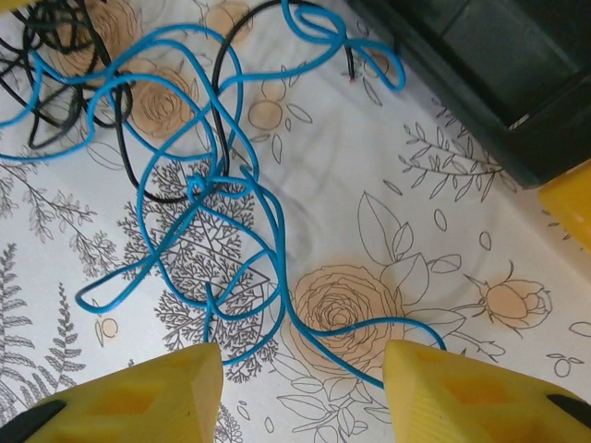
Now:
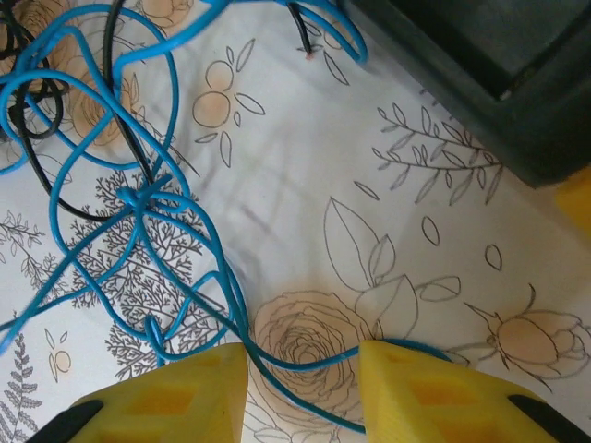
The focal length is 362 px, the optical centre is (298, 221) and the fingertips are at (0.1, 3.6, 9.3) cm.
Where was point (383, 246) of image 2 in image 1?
[404, 231]
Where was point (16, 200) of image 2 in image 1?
[67, 182]
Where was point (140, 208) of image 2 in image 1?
[206, 193]
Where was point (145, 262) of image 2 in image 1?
[197, 240]
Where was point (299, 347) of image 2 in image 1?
[333, 310]
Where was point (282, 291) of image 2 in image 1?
[320, 264]
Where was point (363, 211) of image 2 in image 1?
[389, 204]
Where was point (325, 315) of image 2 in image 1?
[356, 284]
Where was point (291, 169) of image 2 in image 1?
[333, 168]
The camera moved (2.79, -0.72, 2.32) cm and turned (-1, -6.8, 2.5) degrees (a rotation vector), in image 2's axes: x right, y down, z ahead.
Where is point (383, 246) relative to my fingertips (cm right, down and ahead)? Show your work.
Same point in image 1: (404, 231)
Lens distortion: small
Without the rotation = (404, 231) rotated by (1, 6.8, -2.5) degrees = (453, 219)
Shift in x = 453 - 383 = 70 px
Pixels from centre = 453 - 298 = 155 px
Depth = (focal length * move right - pixels from centre * move ahead) / shift = (362 * 2.79 - 155 * 2.32) / 70 = (1009.98 - 359.6) / 70 = 650.38 / 70 = 9.3 cm
Right of the camera = (x - centre x) * depth / focal length = (383 - 298) * 9.3 / 362 = 2.2 cm
Down from the camera = (y - centre y) * depth / focal length = (246 - 221) * 9.3 / 362 = 0.6 cm
From the fingertips = (right, down, depth) - fingertips = (2.2, 0.6, 9.3) - (0.1, 3.6, 9.3) = (2.1, -3.0, 0.0) cm
Between the fingers? no
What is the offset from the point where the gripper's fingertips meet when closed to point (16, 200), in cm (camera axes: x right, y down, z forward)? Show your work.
Same point in image 1: (67, 182)
Lens distortion: small
Without the rotation = (67, 182) rotated by (1, 6.8, -2.5) degrees = (122, 187)
Shift in x = 122 - 16 = 106 px
Pixels from centre = 122 - 298 = -176 px
Depth = (focal length * move right - pixels from centre * move ahead) / shift = (362 * 2.79 - (-176) * 2.32) / 106 = (1009.98 - (-408.32)) / 106 = 1418.3 / 106 = 13.4 cm
Right of the camera: about -10.6 cm
Down from the camera: about -0.8 cm
From the fingertips = (right, down, depth) - fingertips = (-10.6, -0.8, 13.4) - (0.1, 3.6, 9.3) = (-10.7, -4.4, 4.1) cm
Between the fingers? no
